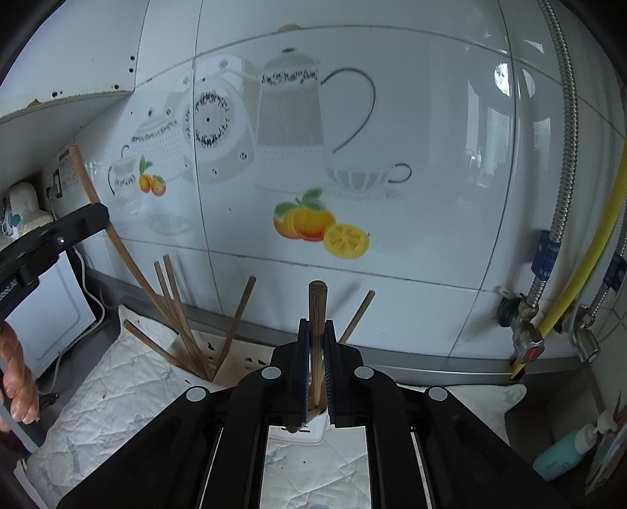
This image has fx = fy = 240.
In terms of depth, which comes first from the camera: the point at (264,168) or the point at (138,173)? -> the point at (264,168)
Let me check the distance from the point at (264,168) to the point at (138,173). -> approximately 8.6 inches
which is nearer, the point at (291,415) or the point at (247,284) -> the point at (291,415)
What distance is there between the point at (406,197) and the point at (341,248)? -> approximately 3.2 inches
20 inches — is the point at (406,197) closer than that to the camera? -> yes
